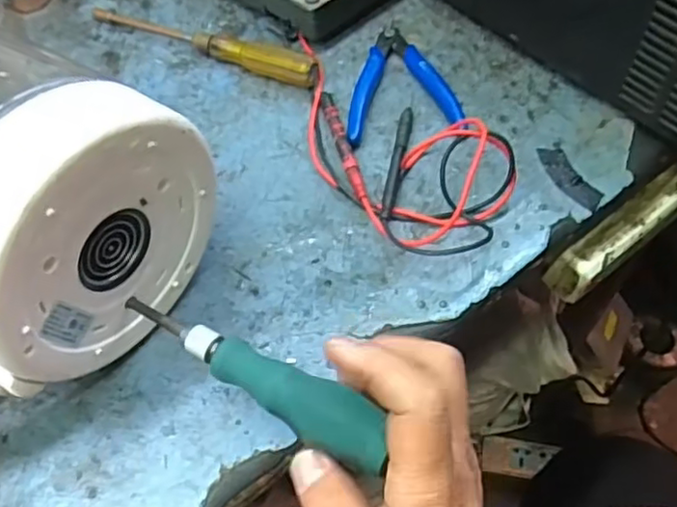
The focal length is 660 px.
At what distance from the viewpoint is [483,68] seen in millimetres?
488

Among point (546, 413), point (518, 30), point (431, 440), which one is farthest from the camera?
point (546, 413)

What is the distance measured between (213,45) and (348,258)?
209 millimetres

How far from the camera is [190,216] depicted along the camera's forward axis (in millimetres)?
366

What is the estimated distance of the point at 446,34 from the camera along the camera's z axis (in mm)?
509

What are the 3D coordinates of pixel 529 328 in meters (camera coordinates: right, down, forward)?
(0.259, 0.101, 0.897)

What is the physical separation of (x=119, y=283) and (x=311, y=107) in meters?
0.201

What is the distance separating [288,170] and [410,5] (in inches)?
7.37

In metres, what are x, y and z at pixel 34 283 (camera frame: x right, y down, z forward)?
(-0.133, 0.013, 0.289)

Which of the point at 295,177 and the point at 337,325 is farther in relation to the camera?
the point at 295,177

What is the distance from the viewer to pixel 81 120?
276mm

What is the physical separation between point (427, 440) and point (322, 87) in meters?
0.302

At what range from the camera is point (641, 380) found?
112.4cm

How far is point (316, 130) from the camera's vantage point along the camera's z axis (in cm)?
45.9

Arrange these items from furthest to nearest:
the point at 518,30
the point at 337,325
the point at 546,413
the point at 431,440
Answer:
1. the point at 546,413
2. the point at 518,30
3. the point at 337,325
4. the point at 431,440

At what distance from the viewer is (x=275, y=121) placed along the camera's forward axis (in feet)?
1.546

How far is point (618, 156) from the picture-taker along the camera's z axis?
1.412ft

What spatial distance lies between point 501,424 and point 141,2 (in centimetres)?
83.2

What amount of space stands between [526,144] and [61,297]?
0.305 meters

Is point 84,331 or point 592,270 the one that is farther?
point 592,270

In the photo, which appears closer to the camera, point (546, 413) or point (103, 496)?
point (103, 496)

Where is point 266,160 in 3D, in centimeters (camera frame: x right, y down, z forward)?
(-4.9, -6.4, 45.5)

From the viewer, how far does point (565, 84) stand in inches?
18.57
